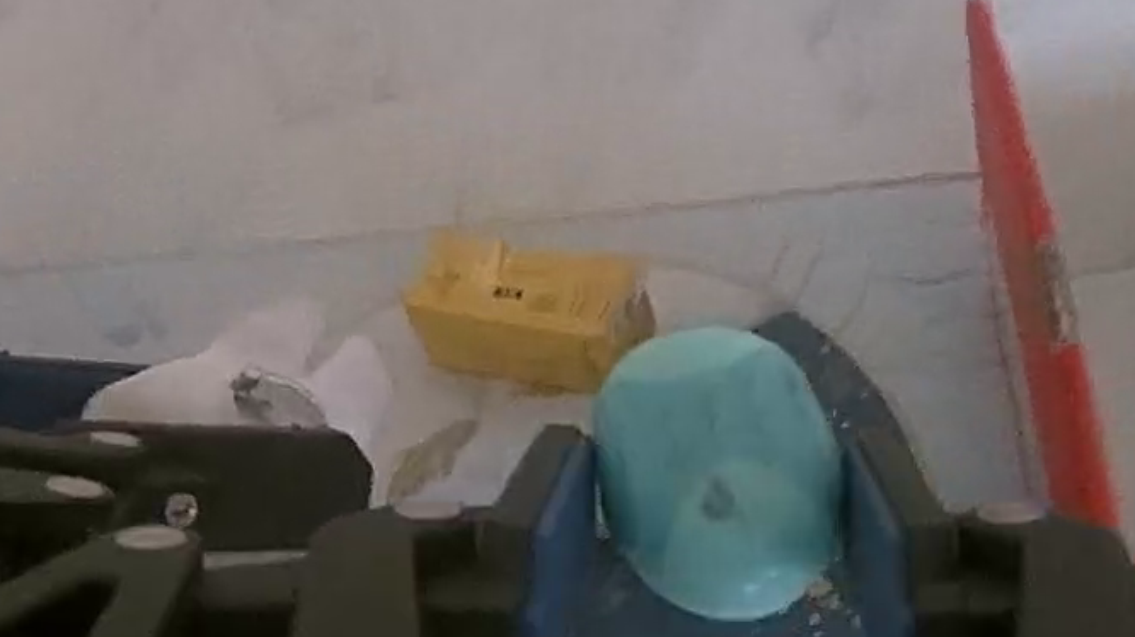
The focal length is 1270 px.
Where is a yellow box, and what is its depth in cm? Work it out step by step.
Pixel: (491, 310)
Edge pixels: (519, 381), (538, 252)
Size in the image = sqrt((538 - 519)^2 + (381 - 252)^2) = 130 px
Actual size: about 4.1 cm
Depth = focal length * actual size / size in the image = 1270 * 4.1 / 130 = 40.1 cm
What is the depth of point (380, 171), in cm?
49.7
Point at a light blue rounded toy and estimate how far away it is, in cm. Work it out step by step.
Pixel: (718, 448)
Edge pixels: (704, 330), (737, 621)
Size in the image = sqrt((737 - 704)^2 + (621 - 330)^2) = 293 px
Actual size: about 3.4 cm
Depth = focal length * actual size / size in the image = 1270 * 3.4 / 293 = 14.7 cm
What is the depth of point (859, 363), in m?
0.378
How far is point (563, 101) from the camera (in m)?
0.509
